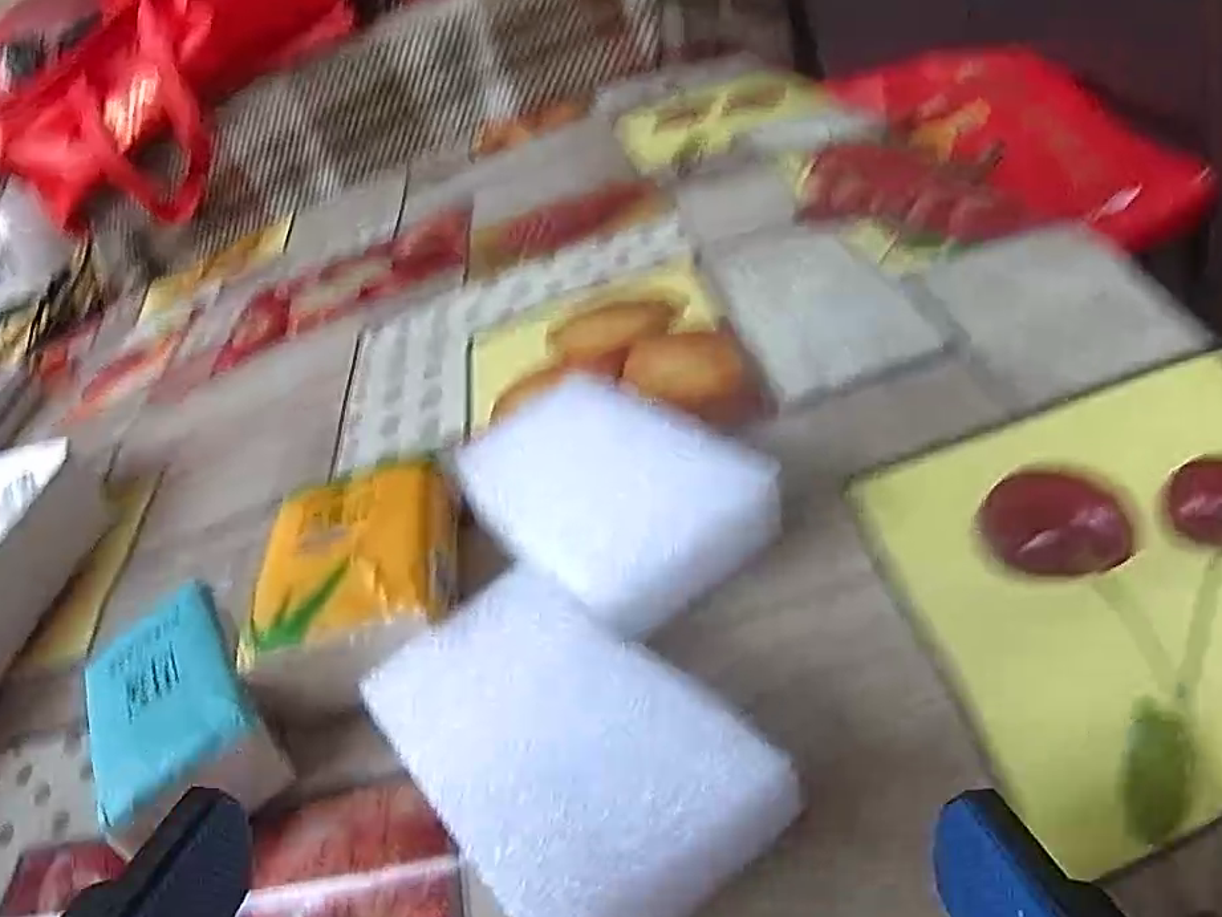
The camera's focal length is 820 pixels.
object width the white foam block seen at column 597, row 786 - 53mm.
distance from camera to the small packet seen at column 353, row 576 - 199mm.
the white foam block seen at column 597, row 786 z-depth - 139mm.
